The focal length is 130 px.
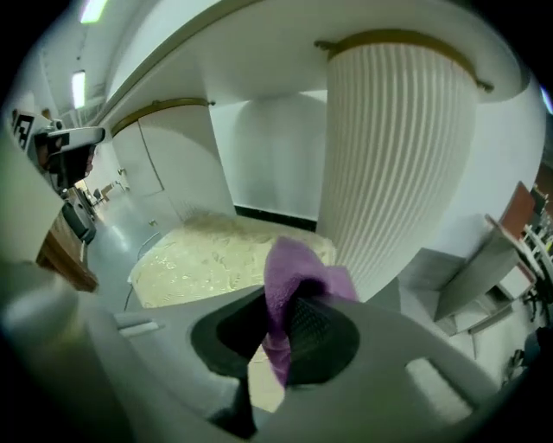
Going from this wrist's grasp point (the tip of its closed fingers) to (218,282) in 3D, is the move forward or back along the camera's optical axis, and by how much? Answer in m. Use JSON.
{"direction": "forward", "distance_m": 0.046}

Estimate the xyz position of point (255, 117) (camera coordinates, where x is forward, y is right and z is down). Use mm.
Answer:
(524, -106, -501)

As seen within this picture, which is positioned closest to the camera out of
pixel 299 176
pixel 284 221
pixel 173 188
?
pixel 173 188

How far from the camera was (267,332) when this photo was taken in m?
0.095

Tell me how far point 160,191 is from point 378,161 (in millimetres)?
534

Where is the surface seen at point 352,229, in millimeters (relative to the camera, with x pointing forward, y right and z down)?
(218, 135, 15)

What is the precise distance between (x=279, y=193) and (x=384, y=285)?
644 mm

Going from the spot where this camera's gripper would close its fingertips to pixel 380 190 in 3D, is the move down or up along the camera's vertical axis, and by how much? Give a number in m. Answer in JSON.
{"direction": "up", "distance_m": 0.096}

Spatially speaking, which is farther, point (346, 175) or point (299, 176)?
point (299, 176)

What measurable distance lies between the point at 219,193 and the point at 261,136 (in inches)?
13.90

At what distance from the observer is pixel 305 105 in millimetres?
425

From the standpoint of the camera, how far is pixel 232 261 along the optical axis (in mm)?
176

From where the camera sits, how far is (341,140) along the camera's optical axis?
171 millimetres

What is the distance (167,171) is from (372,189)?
0.501 metres

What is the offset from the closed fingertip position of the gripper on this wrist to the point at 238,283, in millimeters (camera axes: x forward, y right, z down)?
(44, -42, 24)

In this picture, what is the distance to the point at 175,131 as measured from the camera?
10.76 inches

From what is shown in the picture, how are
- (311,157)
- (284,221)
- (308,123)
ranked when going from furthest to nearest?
(284,221) → (311,157) → (308,123)

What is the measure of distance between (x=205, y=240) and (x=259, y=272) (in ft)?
0.404

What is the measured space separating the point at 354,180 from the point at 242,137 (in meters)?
0.657

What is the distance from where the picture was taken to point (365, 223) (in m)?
0.191

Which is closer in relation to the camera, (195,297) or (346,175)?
(195,297)

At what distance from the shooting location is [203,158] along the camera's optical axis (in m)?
0.389

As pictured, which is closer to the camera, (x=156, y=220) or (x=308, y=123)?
(x=156, y=220)

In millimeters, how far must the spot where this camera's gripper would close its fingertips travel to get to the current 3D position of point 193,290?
116

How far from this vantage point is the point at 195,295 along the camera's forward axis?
13.8 cm

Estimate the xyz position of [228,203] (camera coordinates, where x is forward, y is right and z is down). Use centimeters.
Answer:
(60.3, -23.6, -8.6)

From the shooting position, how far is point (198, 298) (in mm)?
136
